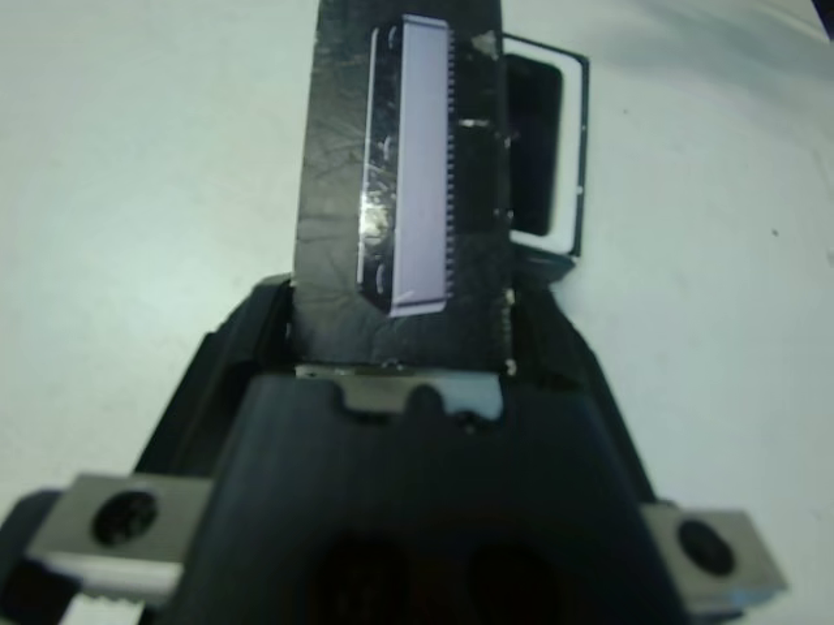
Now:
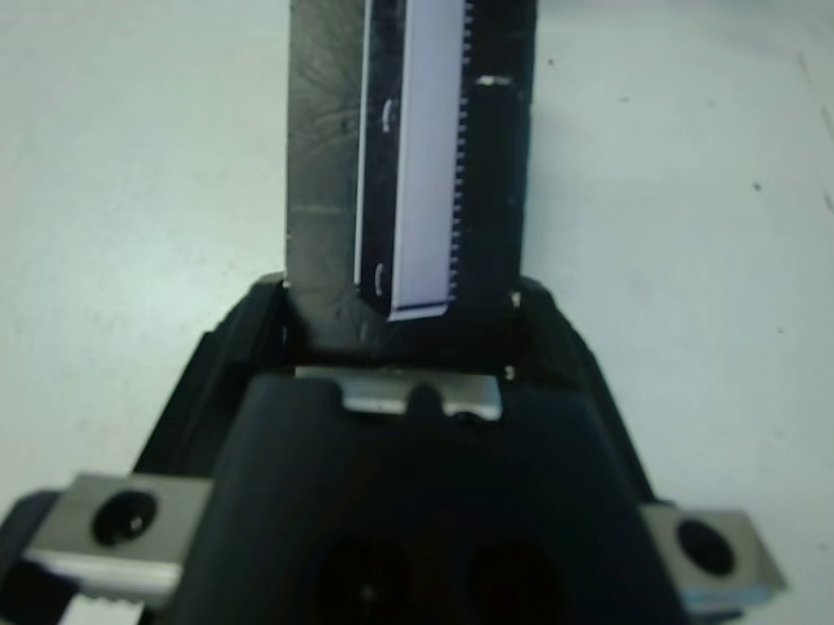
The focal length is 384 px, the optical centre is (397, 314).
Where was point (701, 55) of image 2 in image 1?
[739, 136]
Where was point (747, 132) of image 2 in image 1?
[770, 194]
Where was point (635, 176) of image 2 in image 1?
[683, 203]
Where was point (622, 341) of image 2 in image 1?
[664, 312]
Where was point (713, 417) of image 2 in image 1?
[731, 383]
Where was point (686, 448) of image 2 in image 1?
[708, 400]
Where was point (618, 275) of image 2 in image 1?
[665, 266]
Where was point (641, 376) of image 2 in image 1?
[677, 340]
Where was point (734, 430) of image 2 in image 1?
[747, 397]
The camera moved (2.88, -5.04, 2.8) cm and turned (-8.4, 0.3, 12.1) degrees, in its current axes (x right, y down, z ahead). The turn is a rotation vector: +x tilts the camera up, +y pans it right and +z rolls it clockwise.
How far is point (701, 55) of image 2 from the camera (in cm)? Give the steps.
Match in image 1: (739, 136)
Lens distortion: too large to triangulate
Depth ~ 14.5 cm
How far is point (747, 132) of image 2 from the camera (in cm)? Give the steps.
Match in image 1: (770, 194)
Lens distortion: too large to triangulate
Depth ~ 13.7 cm
